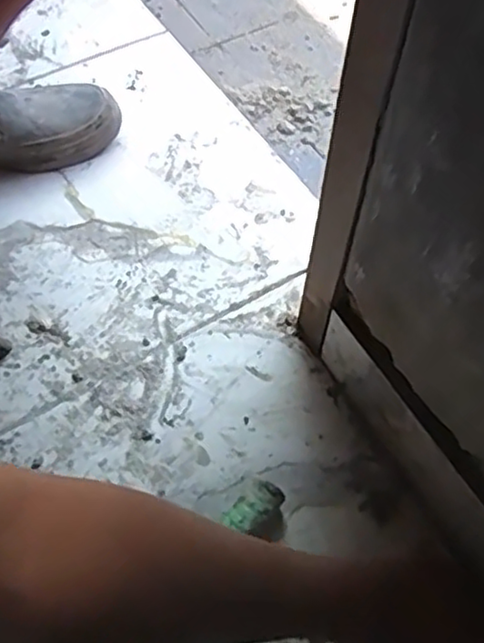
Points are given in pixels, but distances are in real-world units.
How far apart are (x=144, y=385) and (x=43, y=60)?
469 millimetres

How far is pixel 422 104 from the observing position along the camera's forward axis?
1.077 ft

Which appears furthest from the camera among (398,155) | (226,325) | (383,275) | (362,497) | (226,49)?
(226,49)

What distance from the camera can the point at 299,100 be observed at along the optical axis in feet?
2.815

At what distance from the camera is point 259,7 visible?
967 mm

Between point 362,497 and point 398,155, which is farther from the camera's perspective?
point 362,497

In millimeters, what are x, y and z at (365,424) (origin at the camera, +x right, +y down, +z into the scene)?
(106, 88, 585)

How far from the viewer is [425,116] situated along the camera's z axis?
33.0 centimetres

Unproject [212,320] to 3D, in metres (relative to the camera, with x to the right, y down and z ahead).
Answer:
(-0.028, -0.002, 0.639)

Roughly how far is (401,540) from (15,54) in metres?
0.715

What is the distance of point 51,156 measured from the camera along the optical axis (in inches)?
28.24

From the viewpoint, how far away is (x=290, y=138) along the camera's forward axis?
0.831 m

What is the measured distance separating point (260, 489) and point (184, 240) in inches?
10.86

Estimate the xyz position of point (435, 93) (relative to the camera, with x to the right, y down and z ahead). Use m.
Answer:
(0.093, -0.110, 0.317)

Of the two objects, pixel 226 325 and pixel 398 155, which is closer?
pixel 398 155

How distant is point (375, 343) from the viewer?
0.504 meters

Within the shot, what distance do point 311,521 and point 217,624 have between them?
0.183 metres

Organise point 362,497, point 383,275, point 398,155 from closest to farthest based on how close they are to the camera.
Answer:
point 398,155
point 383,275
point 362,497

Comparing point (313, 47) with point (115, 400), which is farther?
point (313, 47)

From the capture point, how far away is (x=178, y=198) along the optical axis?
0.713 metres

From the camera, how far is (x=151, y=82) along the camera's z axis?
804mm

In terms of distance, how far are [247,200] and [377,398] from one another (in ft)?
0.917

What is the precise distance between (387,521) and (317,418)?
103 mm
